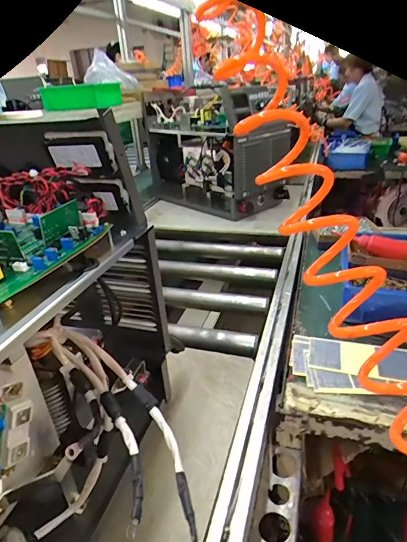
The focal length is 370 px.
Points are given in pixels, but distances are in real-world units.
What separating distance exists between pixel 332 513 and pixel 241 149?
3.380ft

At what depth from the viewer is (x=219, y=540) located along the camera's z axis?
41.7cm

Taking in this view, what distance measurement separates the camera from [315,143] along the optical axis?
2267 mm

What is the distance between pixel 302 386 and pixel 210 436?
0.551 feet

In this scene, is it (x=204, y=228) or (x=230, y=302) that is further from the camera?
(x=204, y=228)

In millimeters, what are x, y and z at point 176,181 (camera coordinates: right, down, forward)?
(-125, -412, 1672)

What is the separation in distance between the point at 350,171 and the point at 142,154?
1.230 metres

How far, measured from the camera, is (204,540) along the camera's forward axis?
421 mm

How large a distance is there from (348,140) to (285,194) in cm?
108.5

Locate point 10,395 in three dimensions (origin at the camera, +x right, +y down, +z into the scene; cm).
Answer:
(-19.0, 12.3, 36.1)

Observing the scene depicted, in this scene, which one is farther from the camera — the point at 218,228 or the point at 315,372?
the point at 218,228

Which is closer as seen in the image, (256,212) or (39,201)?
(39,201)

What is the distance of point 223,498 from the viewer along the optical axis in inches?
17.80

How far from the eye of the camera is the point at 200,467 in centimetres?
49.5

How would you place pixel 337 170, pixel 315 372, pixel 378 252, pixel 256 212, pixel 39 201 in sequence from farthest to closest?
pixel 337 170 > pixel 256 212 > pixel 378 252 > pixel 315 372 > pixel 39 201

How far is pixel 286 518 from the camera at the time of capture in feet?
1.572

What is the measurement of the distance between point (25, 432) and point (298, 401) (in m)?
0.377

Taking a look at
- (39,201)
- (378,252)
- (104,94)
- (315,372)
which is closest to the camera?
(39,201)

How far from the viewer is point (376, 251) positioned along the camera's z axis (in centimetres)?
87.5

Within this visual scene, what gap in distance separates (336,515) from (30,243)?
800 millimetres

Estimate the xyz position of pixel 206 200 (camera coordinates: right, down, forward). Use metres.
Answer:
(0.013, -0.301, 1.559)

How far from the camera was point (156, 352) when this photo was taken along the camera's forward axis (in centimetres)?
57.5

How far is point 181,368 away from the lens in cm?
65.7
